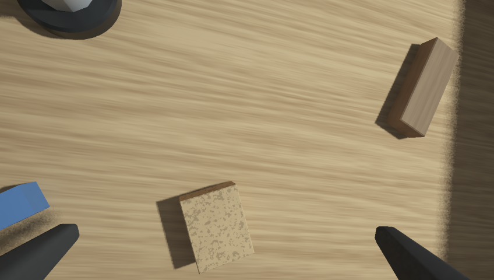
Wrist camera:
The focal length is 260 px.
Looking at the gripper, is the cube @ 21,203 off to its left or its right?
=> Hmm, left.
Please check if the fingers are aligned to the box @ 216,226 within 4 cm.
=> No.
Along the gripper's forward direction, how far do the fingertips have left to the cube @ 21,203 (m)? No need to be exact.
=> 0.12 m.
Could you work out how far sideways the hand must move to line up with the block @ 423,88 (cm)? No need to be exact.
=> Probably 23 cm right.
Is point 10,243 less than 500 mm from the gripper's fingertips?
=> Yes.
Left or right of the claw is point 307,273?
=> Right, no doubt.
